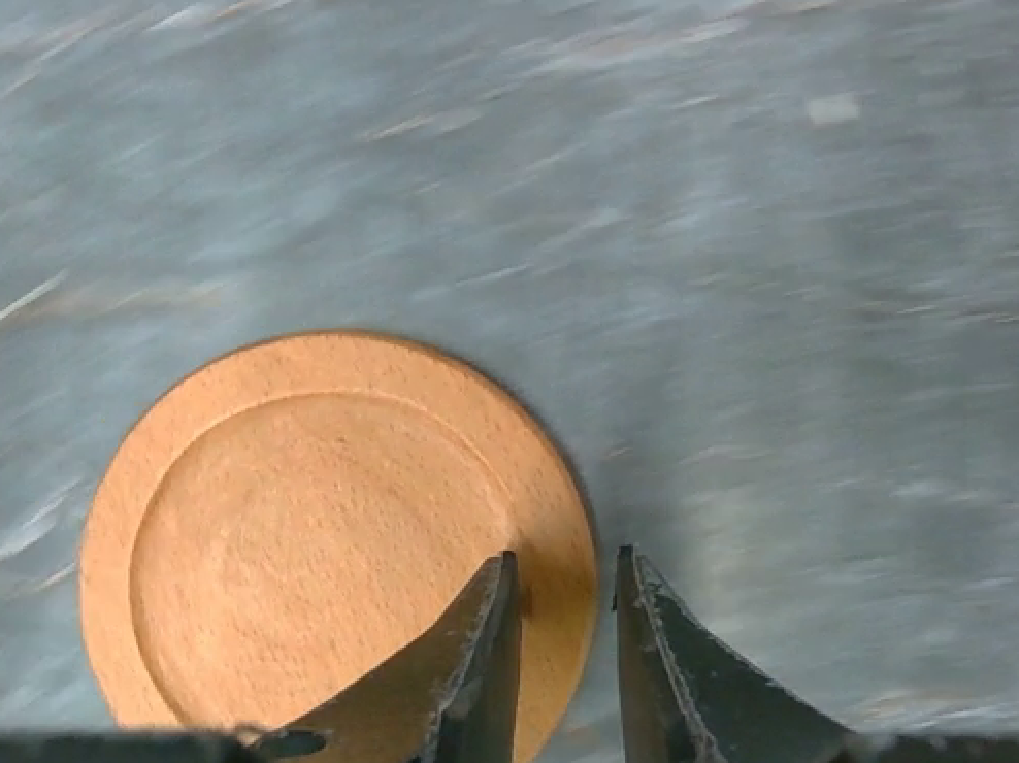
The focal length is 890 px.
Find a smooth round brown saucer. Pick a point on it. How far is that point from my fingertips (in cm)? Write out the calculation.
Where the fingertips would meet: pixel (569, 576), depth ≈ 15.0 cm
Smooth round brown saucer: pixel (331, 471), depth ≈ 15.3 cm
Forward = object depth − fingertip depth = 15.3 − 15.0 = 0.3 cm
Right of the fingertips ≈ -4.1 cm
Down from the fingertips ≈ -1.7 cm
Straight-line distance = √(forward² + right² + down²) = √(0.3² + (-4.1)² + (-1.7)²) = 4.4 cm
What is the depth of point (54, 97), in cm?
15.5
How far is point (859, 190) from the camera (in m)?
0.155
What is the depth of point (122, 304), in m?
0.157
